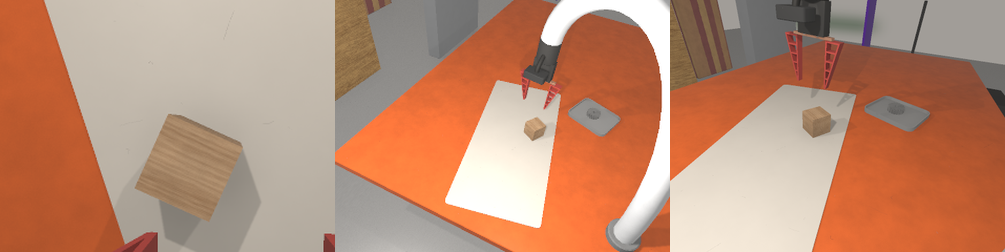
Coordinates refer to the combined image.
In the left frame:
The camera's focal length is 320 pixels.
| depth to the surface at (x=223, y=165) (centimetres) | 19.5 |
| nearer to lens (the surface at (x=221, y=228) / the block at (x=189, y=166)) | block at (x=189, y=166) |
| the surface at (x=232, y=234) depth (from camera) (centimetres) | 24.5 |
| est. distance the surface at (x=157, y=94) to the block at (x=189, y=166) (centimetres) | 7.8 |
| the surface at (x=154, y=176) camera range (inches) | 8.0 |
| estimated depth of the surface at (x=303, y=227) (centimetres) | 23.3 |
